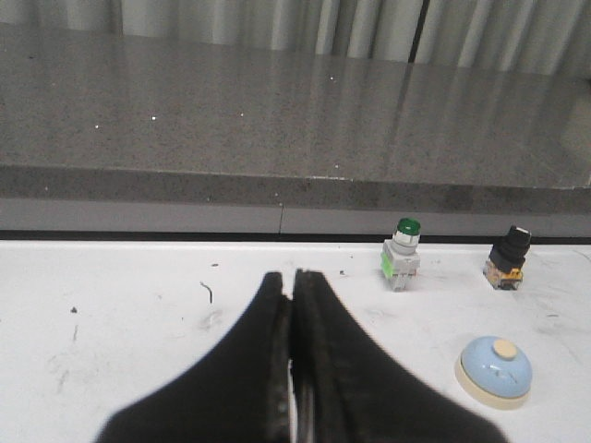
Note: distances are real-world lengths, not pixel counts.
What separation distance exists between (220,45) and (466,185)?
700mm

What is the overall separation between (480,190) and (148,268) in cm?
40.1

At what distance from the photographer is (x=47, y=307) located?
425 millimetres

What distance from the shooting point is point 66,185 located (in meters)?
0.48

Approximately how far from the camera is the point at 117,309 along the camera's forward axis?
0.43 metres

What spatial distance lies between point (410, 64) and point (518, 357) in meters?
0.87

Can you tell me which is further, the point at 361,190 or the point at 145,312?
the point at 361,190

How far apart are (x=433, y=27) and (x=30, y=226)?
37.68 inches

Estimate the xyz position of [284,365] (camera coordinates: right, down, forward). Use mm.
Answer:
(-2, 30, 83)

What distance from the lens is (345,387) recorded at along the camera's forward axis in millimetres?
68

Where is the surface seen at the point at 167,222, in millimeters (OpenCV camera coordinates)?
(-150, 25, 528)

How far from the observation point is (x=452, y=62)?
1147mm

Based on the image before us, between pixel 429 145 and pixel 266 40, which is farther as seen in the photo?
pixel 266 40

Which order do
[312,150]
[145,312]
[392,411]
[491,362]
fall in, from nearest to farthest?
[392,411] < [491,362] < [145,312] < [312,150]

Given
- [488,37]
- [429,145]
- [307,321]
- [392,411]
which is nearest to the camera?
[392,411]

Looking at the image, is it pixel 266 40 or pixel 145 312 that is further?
pixel 266 40

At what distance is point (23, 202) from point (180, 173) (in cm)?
16.8

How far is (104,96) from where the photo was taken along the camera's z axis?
2.162ft

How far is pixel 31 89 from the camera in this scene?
0.64 metres

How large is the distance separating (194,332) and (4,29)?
0.84 metres

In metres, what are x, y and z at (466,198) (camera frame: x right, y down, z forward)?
(0.210, -0.003, 0.561)

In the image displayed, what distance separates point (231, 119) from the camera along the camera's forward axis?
0.64 m

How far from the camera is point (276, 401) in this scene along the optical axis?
2.59 inches
